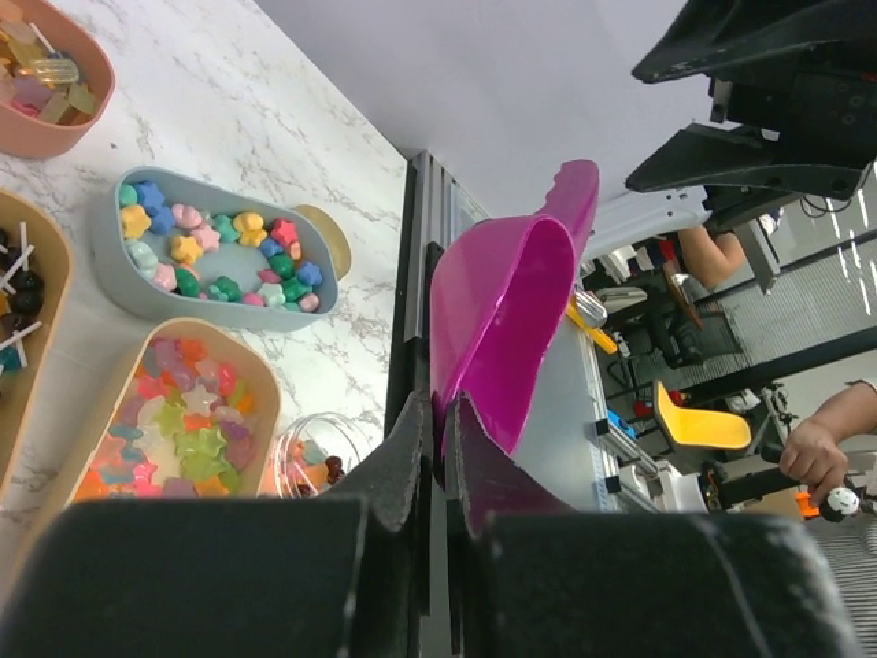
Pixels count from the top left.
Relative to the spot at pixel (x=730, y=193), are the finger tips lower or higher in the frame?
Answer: Lower
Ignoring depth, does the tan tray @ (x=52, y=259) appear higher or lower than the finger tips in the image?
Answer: Higher
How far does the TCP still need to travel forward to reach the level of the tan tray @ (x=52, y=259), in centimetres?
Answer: 14.4 cm
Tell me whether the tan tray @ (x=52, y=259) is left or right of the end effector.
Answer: Left
